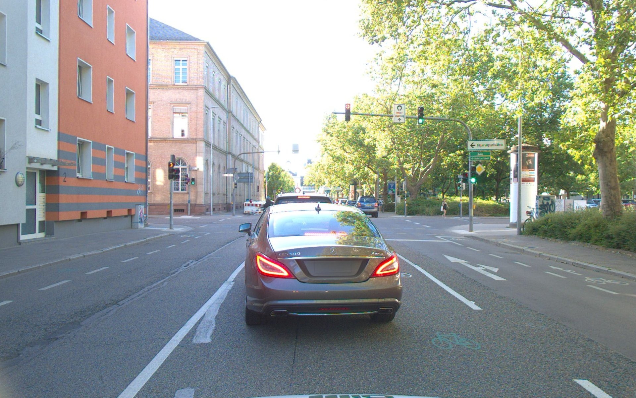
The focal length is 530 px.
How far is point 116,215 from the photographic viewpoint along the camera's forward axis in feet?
75.5

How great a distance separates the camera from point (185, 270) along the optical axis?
11550 mm

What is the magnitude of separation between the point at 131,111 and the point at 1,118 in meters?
11.2

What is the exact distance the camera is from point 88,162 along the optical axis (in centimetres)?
2045

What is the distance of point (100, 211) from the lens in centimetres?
2128

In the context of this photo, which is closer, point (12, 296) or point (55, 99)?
point (12, 296)

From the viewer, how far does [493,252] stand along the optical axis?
54.0ft

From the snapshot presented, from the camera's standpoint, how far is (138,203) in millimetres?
25881

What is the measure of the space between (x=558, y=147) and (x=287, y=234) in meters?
14.6

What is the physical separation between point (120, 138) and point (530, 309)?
66.0 feet

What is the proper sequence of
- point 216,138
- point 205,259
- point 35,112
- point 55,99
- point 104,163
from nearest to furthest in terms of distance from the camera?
point 205,259 → point 35,112 → point 55,99 → point 104,163 → point 216,138

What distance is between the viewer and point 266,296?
18.4ft

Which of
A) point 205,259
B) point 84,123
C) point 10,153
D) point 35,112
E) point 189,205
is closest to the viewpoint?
point 205,259

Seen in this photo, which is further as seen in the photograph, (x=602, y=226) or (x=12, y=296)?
(x=602, y=226)

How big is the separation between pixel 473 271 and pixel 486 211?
38.0 m

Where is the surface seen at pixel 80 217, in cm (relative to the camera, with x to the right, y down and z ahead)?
(-880, 76, 1940)

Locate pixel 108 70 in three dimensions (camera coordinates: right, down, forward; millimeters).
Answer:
(-8847, -4928, 22060)

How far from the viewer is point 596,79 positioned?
15.3 m

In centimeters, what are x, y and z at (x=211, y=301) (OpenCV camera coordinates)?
(-167, 152, 804)

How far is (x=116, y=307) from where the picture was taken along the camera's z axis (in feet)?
25.6

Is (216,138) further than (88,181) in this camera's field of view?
Yes

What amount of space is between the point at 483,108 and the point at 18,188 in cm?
3991

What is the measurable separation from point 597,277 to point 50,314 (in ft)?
34.1
